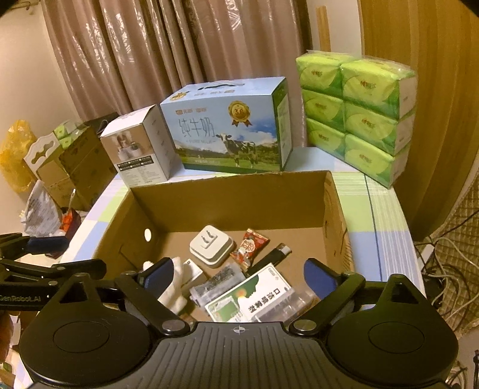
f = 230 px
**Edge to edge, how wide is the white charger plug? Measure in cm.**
6.5 cm.

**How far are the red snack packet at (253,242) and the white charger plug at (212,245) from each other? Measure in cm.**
7.0 cm.

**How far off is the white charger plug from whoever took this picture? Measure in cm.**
37.3 cm.

